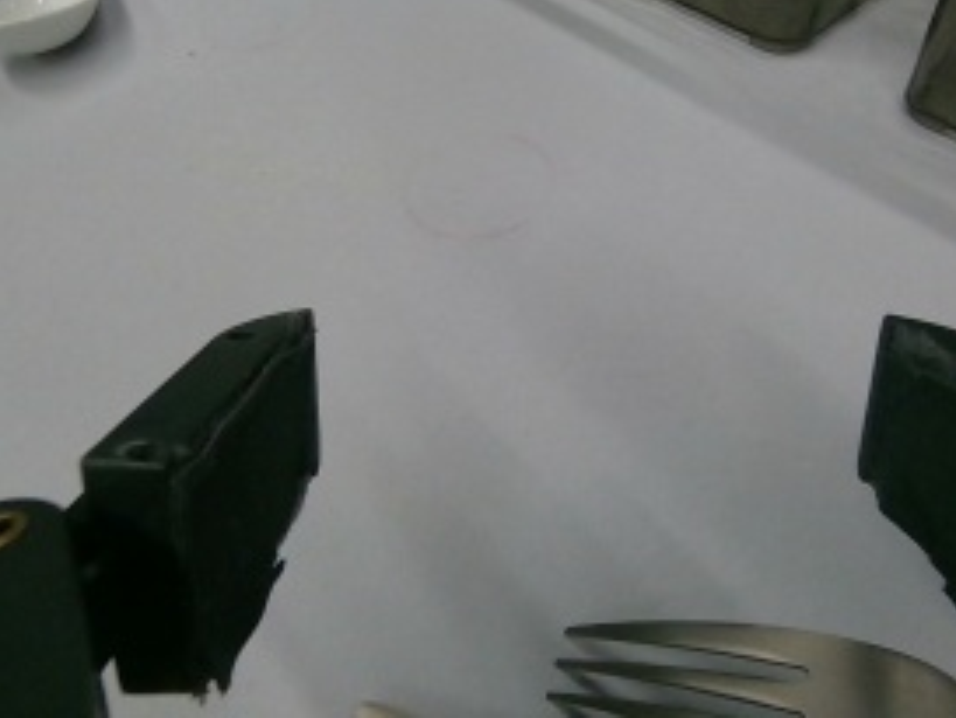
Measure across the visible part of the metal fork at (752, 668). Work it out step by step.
True size ≈ 5.8 cm
Edges: (562, 668), (940, 668)
Apparent size = 940 - 562 = 378 px
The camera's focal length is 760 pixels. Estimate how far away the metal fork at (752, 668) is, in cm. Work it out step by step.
Depth = focal length · true size / apparent size = 760 · 5.8 / 378 = 11.7 cm
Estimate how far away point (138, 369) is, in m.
0.171
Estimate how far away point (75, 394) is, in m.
0.168
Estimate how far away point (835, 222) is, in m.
0.174
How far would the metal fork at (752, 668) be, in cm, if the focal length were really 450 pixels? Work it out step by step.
Depth = focal length · true size / apparent size = 450 · 5.8 / 378 = 6.9 cm
